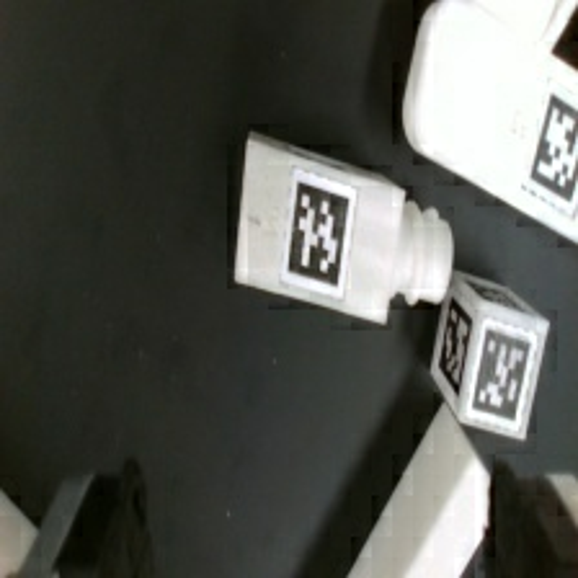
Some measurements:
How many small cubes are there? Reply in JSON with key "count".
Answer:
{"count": 1}
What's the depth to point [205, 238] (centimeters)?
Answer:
18.1 centimeters
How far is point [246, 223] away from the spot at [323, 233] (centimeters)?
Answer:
2.9 centimeters
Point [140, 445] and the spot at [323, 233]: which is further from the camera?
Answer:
point [140, 445]
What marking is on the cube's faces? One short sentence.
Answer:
Its faces have square black-and-white coded markers.
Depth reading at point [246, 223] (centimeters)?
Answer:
15.0 centimeters
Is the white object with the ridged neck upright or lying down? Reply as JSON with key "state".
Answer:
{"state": "lying down"}
